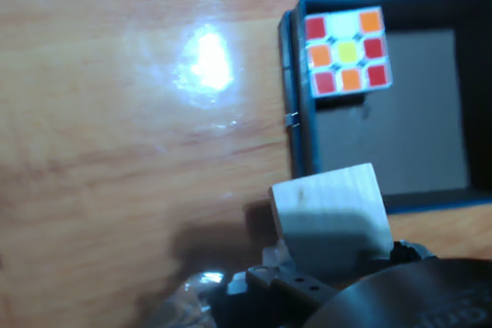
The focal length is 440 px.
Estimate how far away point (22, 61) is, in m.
0.324
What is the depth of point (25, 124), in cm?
32.5
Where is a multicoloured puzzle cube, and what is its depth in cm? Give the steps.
Location: (345, 34)
Edges: (341, 11), (352, 92)
Apparent size = √((352 - 341)² + (92 - 11)²) = 82 px
Actual size ≈ 5.5 cm
Depth = focal length × actual size / apparent size = 440 × 5.5 / 82 = 29.5 cm
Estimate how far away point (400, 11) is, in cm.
31.7
